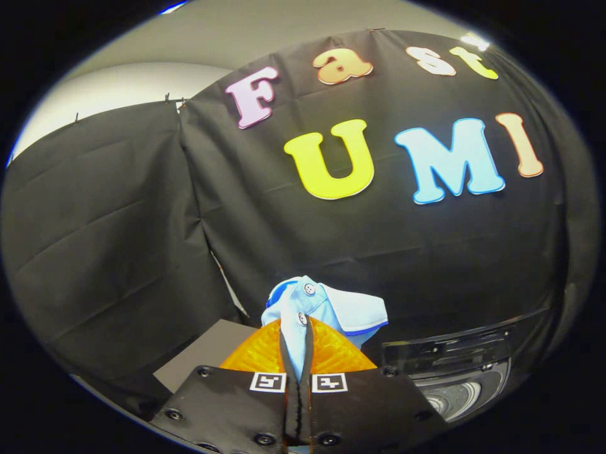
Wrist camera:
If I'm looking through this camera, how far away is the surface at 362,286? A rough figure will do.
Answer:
Depth: 0.80 m.
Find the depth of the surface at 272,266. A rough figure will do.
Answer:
Looks like 0.87 m.
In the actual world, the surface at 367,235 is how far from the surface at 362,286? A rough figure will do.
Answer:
About 0.25 m.
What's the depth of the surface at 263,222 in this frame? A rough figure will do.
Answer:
Depth: 0.85 m.
